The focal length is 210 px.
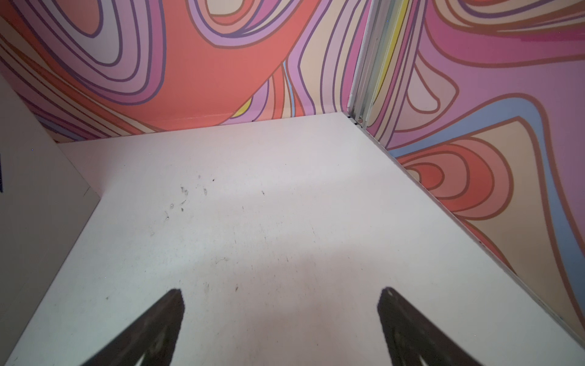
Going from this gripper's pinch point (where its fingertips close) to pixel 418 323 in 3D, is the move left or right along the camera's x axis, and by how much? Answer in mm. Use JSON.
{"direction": "right", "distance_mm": 48}

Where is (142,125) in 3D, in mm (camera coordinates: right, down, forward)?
(-261, -101, 390)

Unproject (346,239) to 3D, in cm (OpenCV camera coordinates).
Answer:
(7.1, 5.7, 21.7)

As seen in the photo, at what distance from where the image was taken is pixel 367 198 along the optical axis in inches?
10.21

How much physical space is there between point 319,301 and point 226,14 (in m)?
0.390

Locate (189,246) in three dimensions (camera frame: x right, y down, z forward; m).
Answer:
(-0.091, 0.061, 0.208)

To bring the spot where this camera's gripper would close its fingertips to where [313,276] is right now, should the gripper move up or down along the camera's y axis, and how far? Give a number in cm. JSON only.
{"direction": "down", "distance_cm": 3.1}

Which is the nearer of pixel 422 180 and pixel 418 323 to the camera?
pixel 418 323

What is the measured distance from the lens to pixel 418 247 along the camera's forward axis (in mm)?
212

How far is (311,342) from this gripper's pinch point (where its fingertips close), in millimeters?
89

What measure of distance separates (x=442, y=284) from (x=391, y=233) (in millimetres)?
57

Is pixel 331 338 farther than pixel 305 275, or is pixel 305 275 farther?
pixel 305 275

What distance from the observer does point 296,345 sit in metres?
0.152

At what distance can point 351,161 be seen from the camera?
0.314 metres

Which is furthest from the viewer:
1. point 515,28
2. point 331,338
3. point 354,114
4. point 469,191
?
point 354,114

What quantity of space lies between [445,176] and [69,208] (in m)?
0.472

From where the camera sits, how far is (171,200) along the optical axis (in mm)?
252

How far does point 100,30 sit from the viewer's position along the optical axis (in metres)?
0.300

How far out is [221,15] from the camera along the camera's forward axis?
32.1 cm

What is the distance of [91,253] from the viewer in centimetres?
20.1

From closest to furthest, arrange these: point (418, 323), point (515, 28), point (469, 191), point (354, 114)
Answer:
point (418, 323), point (515, 28), point (469, 191), point (354, 114)

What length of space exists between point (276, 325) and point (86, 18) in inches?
17.37

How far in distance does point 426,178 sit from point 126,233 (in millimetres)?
427

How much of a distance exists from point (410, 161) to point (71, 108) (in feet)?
1.949

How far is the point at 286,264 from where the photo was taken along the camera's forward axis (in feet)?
0.644

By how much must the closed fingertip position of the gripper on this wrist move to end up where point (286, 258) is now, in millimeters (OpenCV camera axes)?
(7, 19, 107)

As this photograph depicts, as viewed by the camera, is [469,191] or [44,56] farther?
[44,56]
